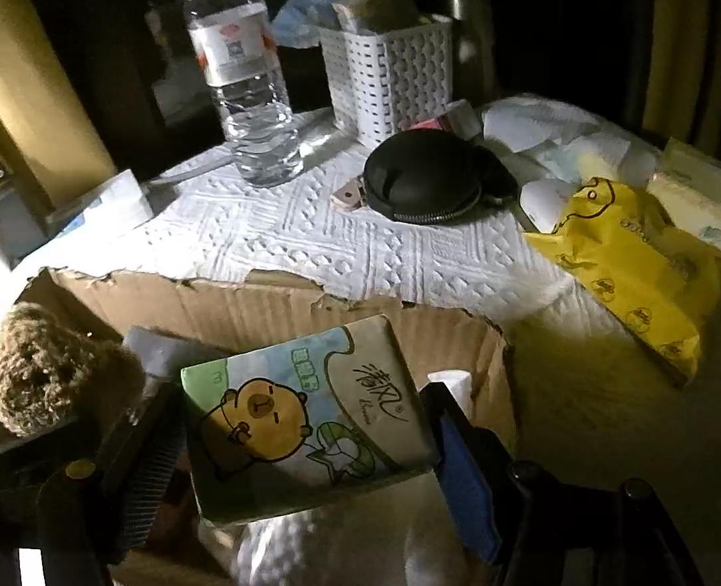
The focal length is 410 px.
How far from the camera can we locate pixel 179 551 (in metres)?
0.147

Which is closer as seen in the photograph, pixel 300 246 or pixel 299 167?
pixel 300 246

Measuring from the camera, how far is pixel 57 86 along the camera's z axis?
0.247 m

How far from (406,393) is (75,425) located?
118 mm

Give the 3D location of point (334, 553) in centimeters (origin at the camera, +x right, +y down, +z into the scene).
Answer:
(-0.6, 8.9, 12.0)

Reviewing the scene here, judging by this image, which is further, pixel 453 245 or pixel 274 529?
pixel 453 245

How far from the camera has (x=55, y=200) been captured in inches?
12.44

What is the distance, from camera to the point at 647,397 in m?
0.194

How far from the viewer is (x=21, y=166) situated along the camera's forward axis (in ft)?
0.873

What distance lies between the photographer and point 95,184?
340 mm

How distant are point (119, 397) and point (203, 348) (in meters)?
0.057

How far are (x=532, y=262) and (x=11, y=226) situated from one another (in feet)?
1.362

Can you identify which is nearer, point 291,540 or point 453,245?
point 291,540

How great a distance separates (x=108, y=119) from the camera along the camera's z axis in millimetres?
340

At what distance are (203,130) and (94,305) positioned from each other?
29.4 centimetres

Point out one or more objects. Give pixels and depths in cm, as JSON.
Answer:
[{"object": "cardboard box", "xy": [282, 303], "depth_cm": 17.6}, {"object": "tissue pack", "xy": [302, 423], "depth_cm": 10.1}]

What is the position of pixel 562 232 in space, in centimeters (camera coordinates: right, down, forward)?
(12.0, -3.4, 22.0)

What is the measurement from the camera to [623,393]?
198mm
